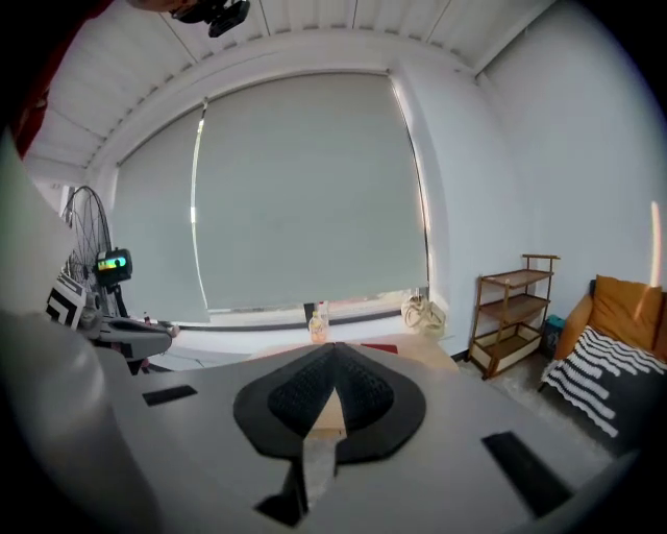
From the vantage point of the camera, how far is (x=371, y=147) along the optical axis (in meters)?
0.993

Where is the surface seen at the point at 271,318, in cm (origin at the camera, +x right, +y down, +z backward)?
(-52.6, 44.0, -116.4)

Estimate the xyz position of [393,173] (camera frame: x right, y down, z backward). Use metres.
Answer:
(0.414, -0.663, -1.023)

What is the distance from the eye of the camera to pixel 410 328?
93.3cm

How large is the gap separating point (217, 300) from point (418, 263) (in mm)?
1599

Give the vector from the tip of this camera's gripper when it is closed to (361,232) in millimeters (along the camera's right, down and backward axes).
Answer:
(172, -272, -950)

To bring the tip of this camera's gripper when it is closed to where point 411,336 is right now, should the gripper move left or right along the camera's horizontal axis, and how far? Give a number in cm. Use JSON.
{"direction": "right", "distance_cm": 41.5}

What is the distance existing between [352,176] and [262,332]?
1345 millimetres

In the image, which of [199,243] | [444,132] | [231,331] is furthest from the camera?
[231,331]

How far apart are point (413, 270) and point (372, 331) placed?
0.535m

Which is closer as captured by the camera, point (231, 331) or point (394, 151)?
point (394, 151)

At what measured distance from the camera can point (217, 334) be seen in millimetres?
1099

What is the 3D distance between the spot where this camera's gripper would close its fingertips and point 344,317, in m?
1.154

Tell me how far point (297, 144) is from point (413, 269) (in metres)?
1.265

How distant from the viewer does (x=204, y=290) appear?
1043 millimetres

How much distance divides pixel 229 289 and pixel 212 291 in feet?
0.592

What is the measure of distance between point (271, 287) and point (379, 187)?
3.457ft

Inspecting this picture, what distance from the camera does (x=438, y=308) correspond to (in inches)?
34.07

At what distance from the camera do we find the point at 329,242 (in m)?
1.053

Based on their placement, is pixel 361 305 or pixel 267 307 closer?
pixel 267 307

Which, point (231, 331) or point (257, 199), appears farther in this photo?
point (231, 331)

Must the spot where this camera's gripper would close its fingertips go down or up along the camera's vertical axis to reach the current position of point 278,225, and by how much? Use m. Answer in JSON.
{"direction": "up", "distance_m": 0.315}

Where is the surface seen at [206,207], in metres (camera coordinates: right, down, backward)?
(-1.019, -0.445, -0.978)

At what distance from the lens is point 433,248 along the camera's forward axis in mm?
1047

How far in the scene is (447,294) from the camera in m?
0.932

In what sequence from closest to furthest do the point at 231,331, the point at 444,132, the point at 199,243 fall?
the point at 444,132 < the point at 199,243 < the point at 231,331

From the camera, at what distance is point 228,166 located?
0.953m
